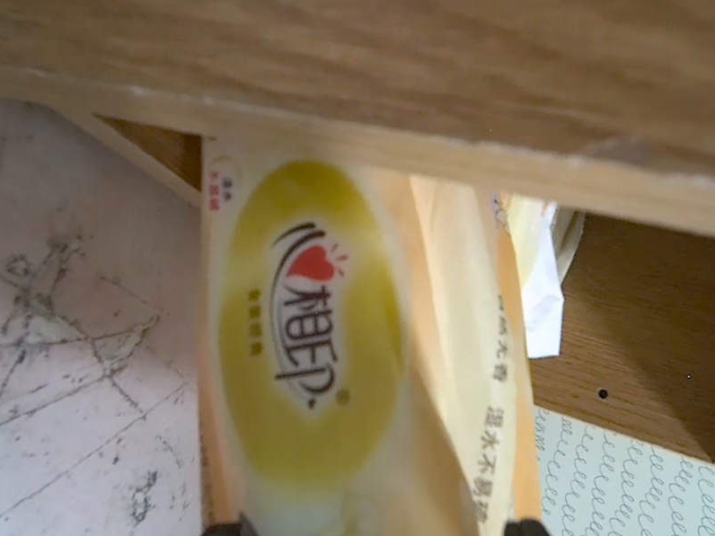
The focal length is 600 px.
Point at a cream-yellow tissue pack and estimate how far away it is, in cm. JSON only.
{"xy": [364, 369], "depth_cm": 8.4}
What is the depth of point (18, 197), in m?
0.12
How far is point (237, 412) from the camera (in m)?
0.09
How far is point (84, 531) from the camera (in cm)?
15.1
